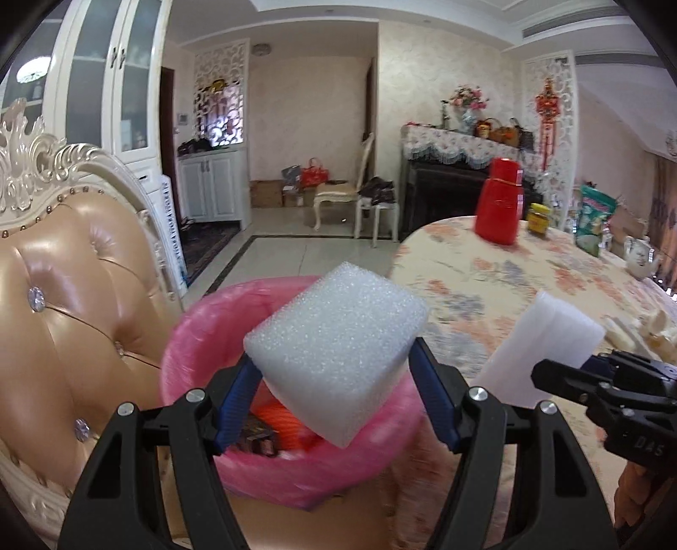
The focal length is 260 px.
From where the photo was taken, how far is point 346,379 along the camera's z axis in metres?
0.09

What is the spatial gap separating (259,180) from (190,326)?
13.366 feet

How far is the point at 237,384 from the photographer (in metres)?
0.08

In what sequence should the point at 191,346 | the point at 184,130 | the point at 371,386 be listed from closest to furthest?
the point at 371,386, the point at 191,346, the point at 184,130

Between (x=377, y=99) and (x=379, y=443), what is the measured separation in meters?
2.85

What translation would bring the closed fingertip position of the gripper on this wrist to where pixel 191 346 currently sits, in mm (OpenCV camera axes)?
(-154, 37, 108)

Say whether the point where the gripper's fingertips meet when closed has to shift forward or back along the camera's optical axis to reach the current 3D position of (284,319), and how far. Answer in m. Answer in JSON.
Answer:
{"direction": "back", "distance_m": 0.027}

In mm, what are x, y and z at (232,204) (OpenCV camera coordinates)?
(-1224, -866, 2792)

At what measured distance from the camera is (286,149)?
11.788 feet

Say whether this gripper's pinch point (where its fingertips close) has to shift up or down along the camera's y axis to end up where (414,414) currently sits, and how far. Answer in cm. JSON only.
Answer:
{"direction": "down", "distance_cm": 7.0}

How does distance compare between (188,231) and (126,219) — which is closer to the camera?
(126,219)

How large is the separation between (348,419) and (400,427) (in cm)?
10.6

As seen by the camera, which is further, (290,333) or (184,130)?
(184,130)

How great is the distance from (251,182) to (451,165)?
9.703ft

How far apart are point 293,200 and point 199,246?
69.42 inches

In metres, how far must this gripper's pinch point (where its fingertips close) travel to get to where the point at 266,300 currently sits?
0.20

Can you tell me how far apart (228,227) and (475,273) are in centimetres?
296.9

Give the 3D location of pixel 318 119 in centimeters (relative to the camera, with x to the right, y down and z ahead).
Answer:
(-27.5, -234.4, 335.4)

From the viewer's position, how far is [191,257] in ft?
7.24

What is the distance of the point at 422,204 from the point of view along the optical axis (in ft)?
7.25

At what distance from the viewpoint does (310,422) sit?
0.326 ft

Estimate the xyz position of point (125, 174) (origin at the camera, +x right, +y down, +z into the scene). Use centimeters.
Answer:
(-37.2, -18.2, 31.6)

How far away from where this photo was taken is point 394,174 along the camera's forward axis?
2523 millimetres

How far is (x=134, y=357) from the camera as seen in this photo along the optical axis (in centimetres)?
25.2

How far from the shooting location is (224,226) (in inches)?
116.15

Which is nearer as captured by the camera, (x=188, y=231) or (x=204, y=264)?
(x=204, y=264)

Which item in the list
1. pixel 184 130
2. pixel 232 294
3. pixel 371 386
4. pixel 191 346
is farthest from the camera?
pixel 184 130
